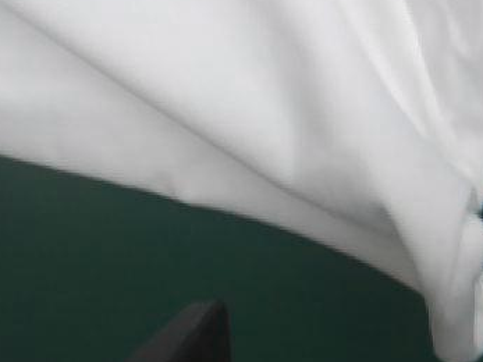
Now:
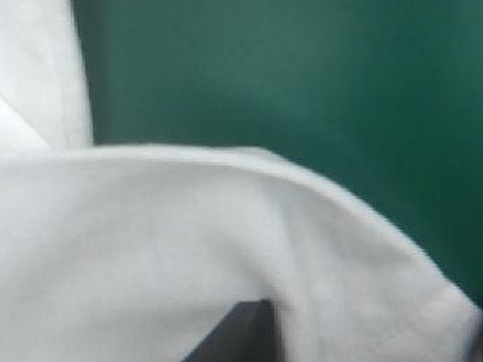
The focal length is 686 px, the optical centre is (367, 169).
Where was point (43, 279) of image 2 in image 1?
out of view
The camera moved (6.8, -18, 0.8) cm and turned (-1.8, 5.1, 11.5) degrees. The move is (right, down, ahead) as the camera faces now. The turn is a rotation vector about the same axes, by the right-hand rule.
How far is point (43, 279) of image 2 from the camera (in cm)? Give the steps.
Match in image 1: out of view, so can't triangulate
Depth ≈ 11.8 cm
